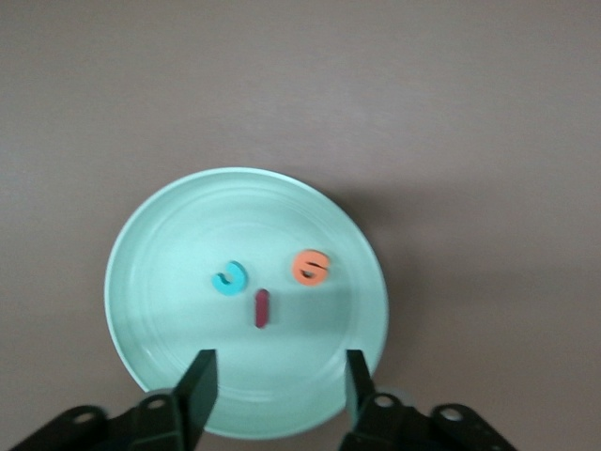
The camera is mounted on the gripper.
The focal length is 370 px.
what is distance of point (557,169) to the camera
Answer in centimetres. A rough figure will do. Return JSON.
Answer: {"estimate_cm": 24}
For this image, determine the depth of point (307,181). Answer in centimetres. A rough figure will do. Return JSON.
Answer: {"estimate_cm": 25}
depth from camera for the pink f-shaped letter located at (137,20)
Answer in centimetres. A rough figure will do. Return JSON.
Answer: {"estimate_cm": null}
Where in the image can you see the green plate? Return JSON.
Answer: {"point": [159, 243]}
